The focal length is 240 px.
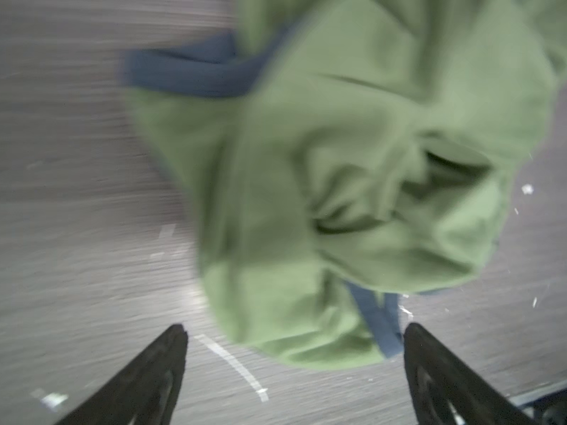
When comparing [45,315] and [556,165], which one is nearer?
[45,315]

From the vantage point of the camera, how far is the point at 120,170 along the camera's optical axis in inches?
5.98

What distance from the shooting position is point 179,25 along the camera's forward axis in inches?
5.72

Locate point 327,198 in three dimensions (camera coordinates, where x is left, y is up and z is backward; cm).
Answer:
(-2.7, 0.8, -14.3)

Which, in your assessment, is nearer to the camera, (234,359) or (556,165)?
(234,359)

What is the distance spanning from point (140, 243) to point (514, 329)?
34.6cm

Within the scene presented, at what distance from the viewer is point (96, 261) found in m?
0.157

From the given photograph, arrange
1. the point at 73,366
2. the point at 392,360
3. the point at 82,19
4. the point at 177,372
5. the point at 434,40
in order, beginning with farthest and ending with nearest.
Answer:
the point at 392,360
the point at 73,366
the point at 82,19
the point at 434,40
the point at 177,372

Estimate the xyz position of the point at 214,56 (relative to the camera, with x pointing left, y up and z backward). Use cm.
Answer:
(4.2, 9.0, -14.4)

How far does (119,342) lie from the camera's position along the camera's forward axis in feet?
0.547

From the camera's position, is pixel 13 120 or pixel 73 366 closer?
pixel 13 120

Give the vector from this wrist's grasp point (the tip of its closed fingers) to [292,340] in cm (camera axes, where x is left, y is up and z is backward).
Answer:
(-0.6, -3.4, -7.2)

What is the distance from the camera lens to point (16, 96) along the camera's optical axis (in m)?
0.137

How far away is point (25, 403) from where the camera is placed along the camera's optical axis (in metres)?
0.162

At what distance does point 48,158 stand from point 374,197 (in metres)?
0.196

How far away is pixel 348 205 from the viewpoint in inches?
5.67

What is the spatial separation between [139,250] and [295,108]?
13.2 centimetres

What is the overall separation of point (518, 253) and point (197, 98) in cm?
30.3

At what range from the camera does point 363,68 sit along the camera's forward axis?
0.390 ft

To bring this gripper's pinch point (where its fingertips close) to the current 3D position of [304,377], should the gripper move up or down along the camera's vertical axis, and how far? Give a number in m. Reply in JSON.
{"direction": "down", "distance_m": 0.077}

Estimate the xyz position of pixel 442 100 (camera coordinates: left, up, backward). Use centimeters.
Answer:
(-8.2, 5.4, -11.9)

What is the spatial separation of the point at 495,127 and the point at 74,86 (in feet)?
0.814

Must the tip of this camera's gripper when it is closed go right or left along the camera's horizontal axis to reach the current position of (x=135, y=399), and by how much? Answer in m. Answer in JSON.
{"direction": "left", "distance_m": 0.042}

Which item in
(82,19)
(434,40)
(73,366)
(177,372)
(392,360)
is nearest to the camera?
(177,372)

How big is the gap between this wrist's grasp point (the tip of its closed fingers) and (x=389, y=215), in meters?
0.094

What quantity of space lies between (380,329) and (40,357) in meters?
0.231

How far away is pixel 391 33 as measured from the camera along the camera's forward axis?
116 millimetres
